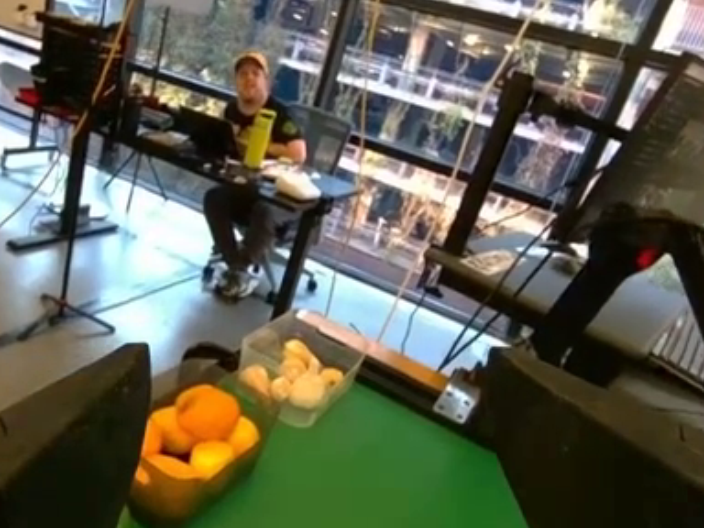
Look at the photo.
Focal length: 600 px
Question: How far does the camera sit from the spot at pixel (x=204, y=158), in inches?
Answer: Close to 92.4 in.

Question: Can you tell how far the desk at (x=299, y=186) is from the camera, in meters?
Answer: Roughly 2.305 m from the viewpoint.

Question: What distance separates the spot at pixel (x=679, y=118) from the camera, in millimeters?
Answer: 1126 mm or so.

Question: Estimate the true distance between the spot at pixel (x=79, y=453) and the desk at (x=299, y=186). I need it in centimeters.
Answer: The distance is about 226.8 cm.

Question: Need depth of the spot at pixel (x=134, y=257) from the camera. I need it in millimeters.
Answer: The camera is 3058 mm from the spot at pixel (x=134, y=257).

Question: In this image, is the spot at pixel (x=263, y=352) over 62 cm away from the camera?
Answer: yes

